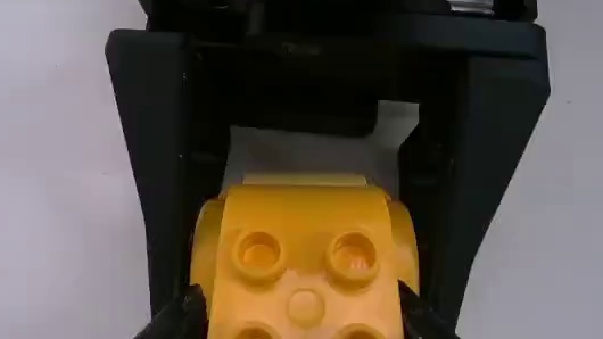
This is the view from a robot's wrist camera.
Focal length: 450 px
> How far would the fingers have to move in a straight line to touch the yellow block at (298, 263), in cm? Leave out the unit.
1.8
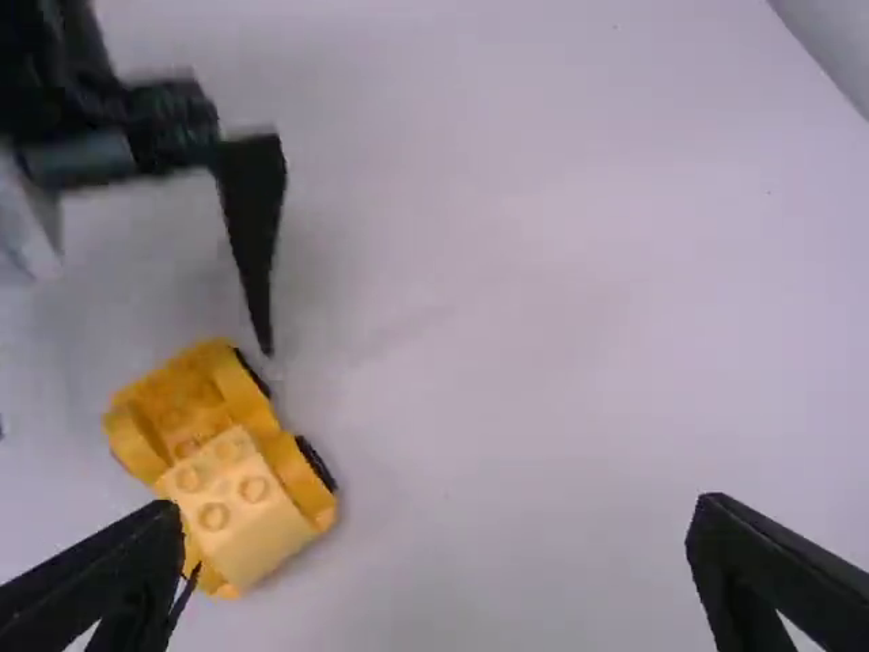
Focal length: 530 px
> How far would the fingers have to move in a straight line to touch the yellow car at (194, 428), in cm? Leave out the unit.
15.1
